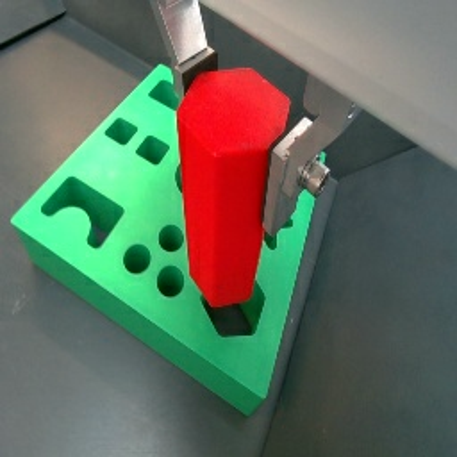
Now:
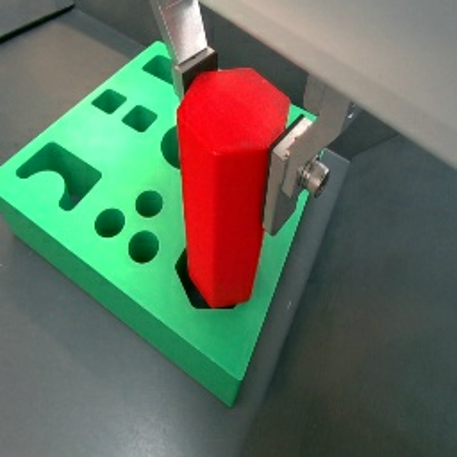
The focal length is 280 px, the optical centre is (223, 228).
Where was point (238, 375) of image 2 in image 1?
[261, 393]
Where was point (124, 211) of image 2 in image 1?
[148, 246]
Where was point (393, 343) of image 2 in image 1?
[386, 360]
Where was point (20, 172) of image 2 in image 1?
[45, 209]
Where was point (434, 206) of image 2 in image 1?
[415, 237]
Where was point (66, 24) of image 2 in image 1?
[59, 33]
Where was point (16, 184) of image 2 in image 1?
[43, 222]
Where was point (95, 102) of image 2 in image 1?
[108, 132]
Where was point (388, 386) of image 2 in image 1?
[383, 396]
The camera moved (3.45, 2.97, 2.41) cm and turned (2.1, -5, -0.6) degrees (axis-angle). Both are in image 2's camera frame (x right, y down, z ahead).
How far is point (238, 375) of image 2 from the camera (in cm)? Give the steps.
Same point in image 1: (261, 393)
Lens distortion: small, but non-square pixels can throw off triangulation
Depth by eye ≈ 16.5 cm
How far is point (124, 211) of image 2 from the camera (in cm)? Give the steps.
Same point in image 1: (148, 246)
Lens distortion: small
Without the rotation = (148, 246) rotated by (-2.1, 5, 0.6) degrees = (173, 255)
Parallax in x = 173 − 124 = 49 px
Pixels from centre = 173 − 223 = -50 px
Depth = (focal length × move right − pixels from centre × move ahead) ÷ parallax = (280 × 3.45 − (-50) × 2.41) ÷ 49 = (966 − (-120.5)) ÷ 49 = 1086.5 ÷ 49 = 22.2 cm
